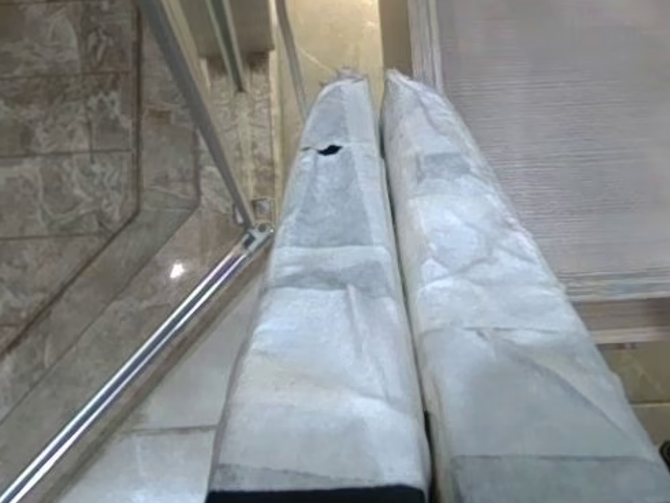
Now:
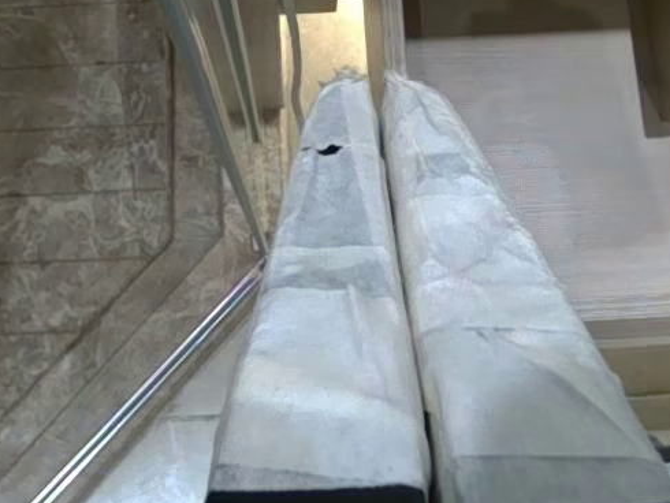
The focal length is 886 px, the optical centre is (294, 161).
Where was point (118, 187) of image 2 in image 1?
[72, 149]
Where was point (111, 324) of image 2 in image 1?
[62, 316]
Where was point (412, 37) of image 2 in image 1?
out of view
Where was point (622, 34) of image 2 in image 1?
out of view
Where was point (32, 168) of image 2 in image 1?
out of view
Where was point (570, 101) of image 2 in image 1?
[641, 17]
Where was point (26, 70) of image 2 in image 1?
out of view
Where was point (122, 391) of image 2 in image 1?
[75, 398]
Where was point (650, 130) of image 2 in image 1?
out of view
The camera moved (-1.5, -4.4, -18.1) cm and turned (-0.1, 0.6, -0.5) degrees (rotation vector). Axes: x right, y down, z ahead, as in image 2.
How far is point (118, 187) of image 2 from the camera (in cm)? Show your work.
Same point in image 1: (72, 149)
Lens distortion: small
With the camera's turn undone = (72, 149) rotated by (0.1, -0.6, 0.5) degrees = (62, 145)
Shift in x = 62 - 118 = -56 px
Pixels from centre = 62 - 294 = -232 px
Depth = (focal length · move right - pixels from centre · move ahead) / shift = (886 · (-1.5) - (-232) · (-18.1)) / (-56) = (-1329 - 4199.2) / (-56) = -5528.2 / (-56) = 98.7 cm
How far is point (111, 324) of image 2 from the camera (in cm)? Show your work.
Same point in image 1: (62, 316)
Lens distortion: small
With the camera's turn undone = (62, 316) rotated by (0.1, -0.6, 0.5) degrees = (51, 313)
Shift in x = 51 - 111 = -60 px
Pixels from centre = 51 - 294 = -243 px
Depth = (focal length · move right - pixels from centre · move ahead) / shift = (886 · (-1.5) - (-243) · (-18.1)) / (-60) = (-1329 - 4398.3) / (-60) = -5727.3 / (-60) = 95.5 cm
